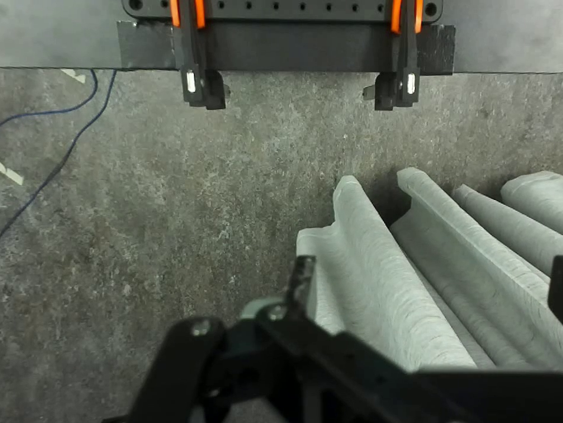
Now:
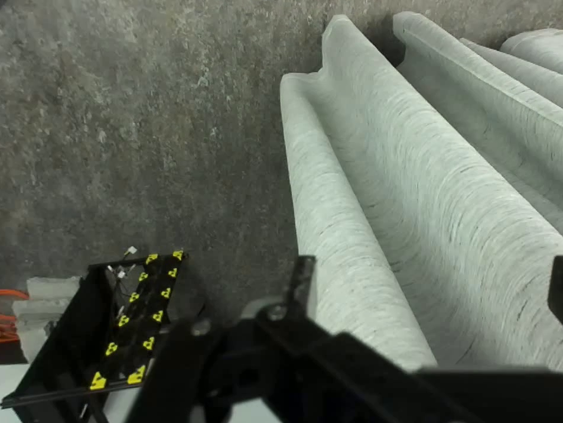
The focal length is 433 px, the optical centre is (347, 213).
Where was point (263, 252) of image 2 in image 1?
hidden
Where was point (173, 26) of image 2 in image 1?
[198, 188]
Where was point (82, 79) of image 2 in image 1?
[113, 239]
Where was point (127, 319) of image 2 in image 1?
out of view
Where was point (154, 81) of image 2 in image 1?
[179, 236]
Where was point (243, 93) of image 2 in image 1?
[261, 242]
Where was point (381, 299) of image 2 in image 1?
out of view
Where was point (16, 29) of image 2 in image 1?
[59, 199]
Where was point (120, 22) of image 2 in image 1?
[152, 188]
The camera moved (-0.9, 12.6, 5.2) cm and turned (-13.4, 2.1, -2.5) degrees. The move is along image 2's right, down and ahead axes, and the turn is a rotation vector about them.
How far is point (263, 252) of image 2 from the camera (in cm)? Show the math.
Same point in image 1: hidden, so can't triangulate
Depth ≈ 168.8 cm
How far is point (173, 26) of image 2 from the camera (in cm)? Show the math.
Same point in image 1: (198, 188)
Lens distortion: small
With the camera's turn undone = (198, 188) rotated by (13.4, -2.1, 2.5) degrees = (176, 75)
Parallax in y = 75 - 26 = 49 px
Pixels from centre = 75 - 213 = -138 px
Depth = (focal length · move down - pixels from centre · move ahead) / parallax = (433 · 12.6 - (-138) · 5.2) / 49 = (5455.8 - (-717.6)) / 49 = 6173.4 / 49 = 126.0 cm
